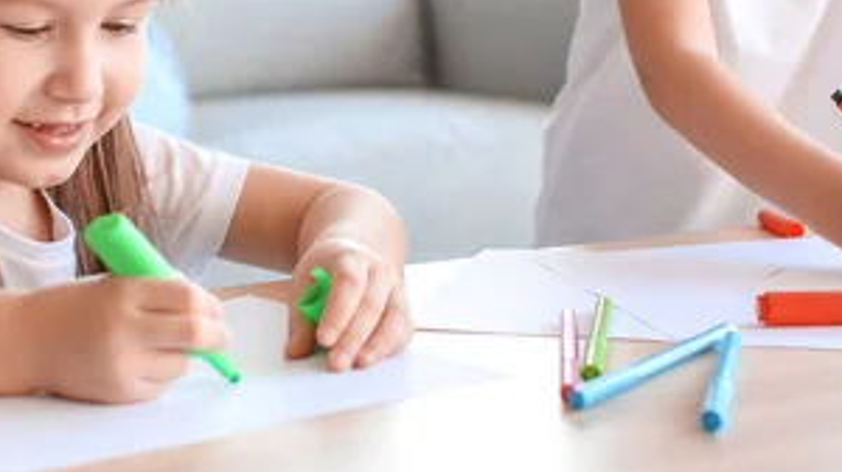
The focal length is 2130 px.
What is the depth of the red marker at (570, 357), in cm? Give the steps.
Opposite edges: (569, 308), (568, 404)
Actual size parallel to the image plane ≈ 4.8 cm
Size in pixels = √((569 - 568)² + (404 - 308)²) = 96 px
Distance from the camera = focal length × actual size / size in pixels = 2130 × 4.8 / 96 = 106.5 cm
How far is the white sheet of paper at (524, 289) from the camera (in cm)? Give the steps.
Opposite edges: (415, 325), (665, 333)
Actual size parallel to the image plane ≈ 14.1 cm
Size in pixels = √((665 - 415)² + (333 - 325)²) = 250 px
Distance from the camera = focal length × actual size / size in pixels = 2130 × 14.1 / 250 = 120.1 cm
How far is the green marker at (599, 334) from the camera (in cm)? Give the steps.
Opposite edges: (605, 296), (584, 382)
Actual size parallel to the image plane ≈ 4.5 cm
Size in pixels = √((605 - 584)² + (382 - 296)²) = 89 px
Distance from the camera = focal length × actual size / size in pixels = 2130 × 4.5 / 89 = 107.7 cm
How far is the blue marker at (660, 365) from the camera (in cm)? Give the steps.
Opposite edges: (568, 401), (737, 329)
Actual size parallel to the image plane ≈ 8.8 cm
Size in pixels = √((737 - 568)² + (401 - 329)²) = 184 px
Distance from the camera = focal length × actual size / size in pixels = 2130 × 8.8 / 184 = 101.9 cm
